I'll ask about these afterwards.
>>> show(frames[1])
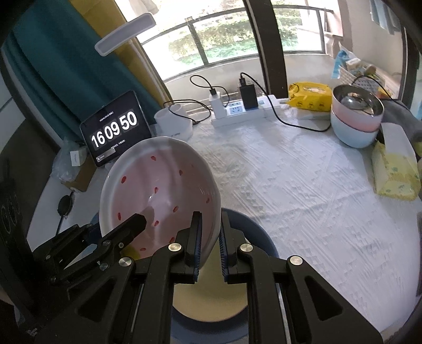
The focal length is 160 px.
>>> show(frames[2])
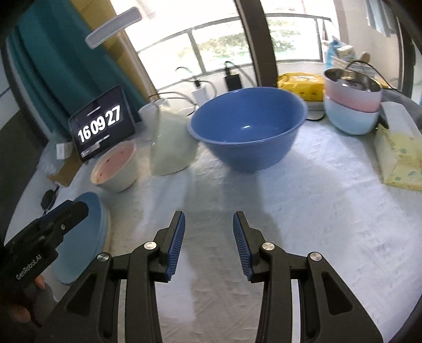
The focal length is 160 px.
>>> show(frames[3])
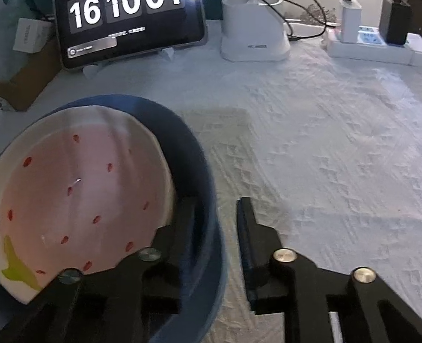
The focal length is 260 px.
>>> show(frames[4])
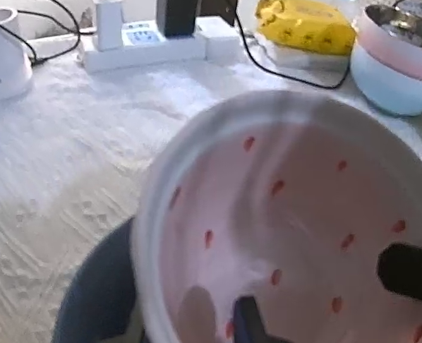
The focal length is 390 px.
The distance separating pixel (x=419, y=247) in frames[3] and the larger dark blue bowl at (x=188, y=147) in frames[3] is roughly eight inches.
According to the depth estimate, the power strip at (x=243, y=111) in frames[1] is fifteen inches from the camera.
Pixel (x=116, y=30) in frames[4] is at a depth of fifteen inches.
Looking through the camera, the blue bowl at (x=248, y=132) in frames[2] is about eleven inches away.
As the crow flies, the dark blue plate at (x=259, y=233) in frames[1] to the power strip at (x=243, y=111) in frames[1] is thirteen inches.
